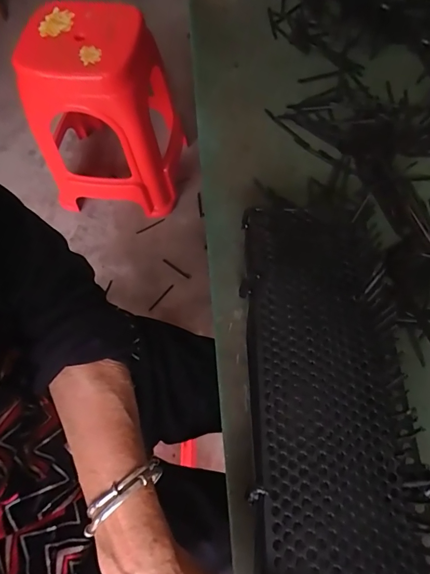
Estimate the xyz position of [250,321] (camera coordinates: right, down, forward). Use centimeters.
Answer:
(3.9, 3.7, 42.2)

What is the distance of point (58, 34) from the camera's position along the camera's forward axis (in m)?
1.01

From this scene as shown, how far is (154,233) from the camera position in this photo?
1.28m

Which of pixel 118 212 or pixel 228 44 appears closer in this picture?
pixel 228 44

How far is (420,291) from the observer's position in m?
0.51

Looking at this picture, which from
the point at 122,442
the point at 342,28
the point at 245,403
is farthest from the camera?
the point at 342,28

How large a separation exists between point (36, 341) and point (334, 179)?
0.47 meters

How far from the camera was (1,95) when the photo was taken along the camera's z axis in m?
1.76

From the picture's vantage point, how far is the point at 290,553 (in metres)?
0.32

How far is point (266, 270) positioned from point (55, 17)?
1.02 m

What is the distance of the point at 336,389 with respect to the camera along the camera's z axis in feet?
1.24

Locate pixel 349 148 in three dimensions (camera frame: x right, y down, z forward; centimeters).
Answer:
(21.2, -21.7, 60.5)

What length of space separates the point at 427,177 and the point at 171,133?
104.1cm

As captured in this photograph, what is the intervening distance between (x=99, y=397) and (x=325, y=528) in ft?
0.70

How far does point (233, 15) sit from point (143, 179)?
0.52 m

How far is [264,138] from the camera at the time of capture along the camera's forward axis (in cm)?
63.8

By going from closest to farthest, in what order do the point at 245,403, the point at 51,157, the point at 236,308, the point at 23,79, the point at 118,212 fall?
the point at 245,403 → the point at 236,308 → the point at 23,79 → the point at 51,157 → the point at 118,212

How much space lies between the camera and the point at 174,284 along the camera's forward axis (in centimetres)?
120.0

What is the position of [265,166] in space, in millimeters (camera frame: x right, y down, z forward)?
(80, -192, 617)

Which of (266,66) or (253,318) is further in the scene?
(266,66)

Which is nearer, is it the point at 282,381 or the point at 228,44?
the point at 282,381

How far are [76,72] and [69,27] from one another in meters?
0.20

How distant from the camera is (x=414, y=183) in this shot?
0.56m
